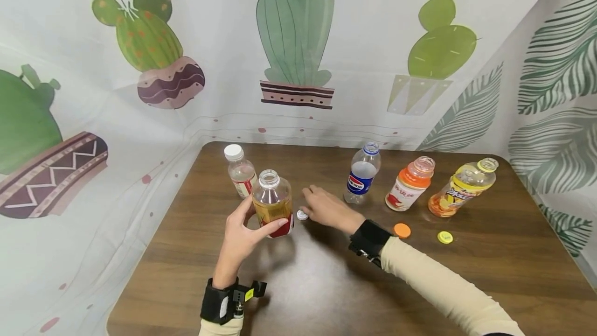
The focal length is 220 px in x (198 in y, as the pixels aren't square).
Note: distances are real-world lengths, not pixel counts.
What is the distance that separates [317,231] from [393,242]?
226 mm

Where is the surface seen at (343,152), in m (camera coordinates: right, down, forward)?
(0.134, -0.059, 0.739)

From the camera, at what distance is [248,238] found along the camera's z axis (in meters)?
0.367

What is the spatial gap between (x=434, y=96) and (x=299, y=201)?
45.0 centimetres

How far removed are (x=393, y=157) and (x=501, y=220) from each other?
34.1 cm

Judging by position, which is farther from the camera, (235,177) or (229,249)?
(235,177)

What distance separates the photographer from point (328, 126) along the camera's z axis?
2.194 feet

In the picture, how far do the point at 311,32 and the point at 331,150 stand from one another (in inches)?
15.33

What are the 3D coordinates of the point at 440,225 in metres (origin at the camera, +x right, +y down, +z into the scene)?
(0.354, 0.162, 0.573)

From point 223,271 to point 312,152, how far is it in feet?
1.591

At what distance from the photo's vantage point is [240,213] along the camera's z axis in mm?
385

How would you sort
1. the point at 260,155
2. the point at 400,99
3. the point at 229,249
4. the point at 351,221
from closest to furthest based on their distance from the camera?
the point at 229,249 < the point at 351,221 < the point at 400,99 < the point at 260,155

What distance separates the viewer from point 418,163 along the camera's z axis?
469 millimetres

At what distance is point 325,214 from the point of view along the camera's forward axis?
441mm

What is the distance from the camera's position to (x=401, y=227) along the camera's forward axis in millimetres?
551

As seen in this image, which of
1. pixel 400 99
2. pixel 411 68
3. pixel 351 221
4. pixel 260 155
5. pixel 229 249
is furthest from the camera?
pixel 260 155

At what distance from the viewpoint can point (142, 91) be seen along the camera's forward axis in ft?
1.662

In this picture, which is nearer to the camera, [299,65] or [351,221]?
[351,221]

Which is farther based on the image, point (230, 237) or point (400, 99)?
point (400, 99)

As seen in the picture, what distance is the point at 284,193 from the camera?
14.13 inches

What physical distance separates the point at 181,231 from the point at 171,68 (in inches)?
16.86

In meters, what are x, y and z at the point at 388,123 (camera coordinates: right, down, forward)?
(0.242, -0.142, 0.636)

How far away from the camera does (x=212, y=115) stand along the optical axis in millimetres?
661
